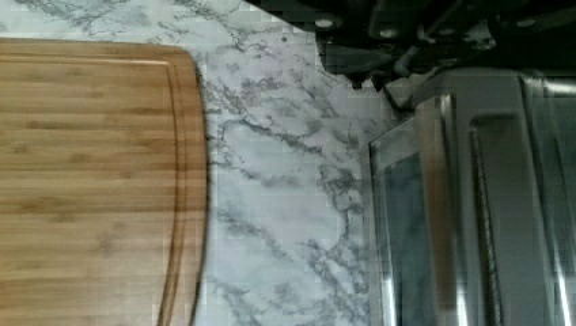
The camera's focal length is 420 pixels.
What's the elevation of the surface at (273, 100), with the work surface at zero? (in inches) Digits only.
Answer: 0.0
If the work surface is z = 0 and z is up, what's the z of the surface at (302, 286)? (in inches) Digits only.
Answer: 0.0
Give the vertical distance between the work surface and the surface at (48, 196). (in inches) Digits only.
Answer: 0.7
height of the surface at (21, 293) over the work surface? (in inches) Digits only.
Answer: 0.6
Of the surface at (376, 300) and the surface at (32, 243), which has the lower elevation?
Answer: surface at (32, 243)
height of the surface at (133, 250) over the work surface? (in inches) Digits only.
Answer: 0.7
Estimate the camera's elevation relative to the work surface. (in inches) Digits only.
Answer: 15.5
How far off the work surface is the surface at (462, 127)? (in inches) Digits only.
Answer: 8.6
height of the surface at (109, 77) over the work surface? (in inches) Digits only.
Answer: 0.7
